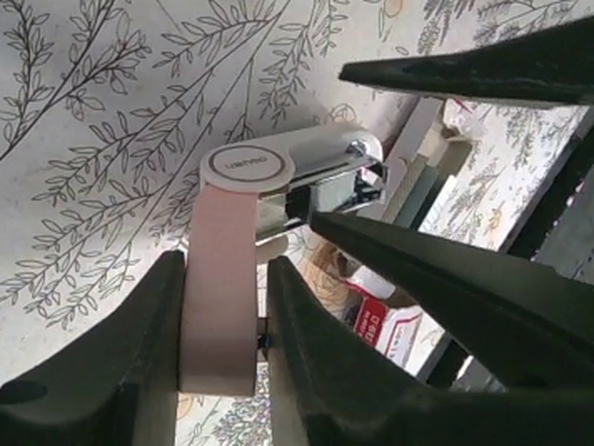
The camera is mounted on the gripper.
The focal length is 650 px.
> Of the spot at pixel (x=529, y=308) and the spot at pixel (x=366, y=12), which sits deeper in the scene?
the spot at pixel (x=366, y=12)
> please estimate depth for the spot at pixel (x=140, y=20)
15.4 cm
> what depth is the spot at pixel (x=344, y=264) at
24.7 cm
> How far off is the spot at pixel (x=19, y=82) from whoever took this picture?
13.9 cm
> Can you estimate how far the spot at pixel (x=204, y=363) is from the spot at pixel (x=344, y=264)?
12.7 cm
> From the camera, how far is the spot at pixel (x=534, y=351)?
13.1 cm
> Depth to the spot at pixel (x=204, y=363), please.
12.6 cm
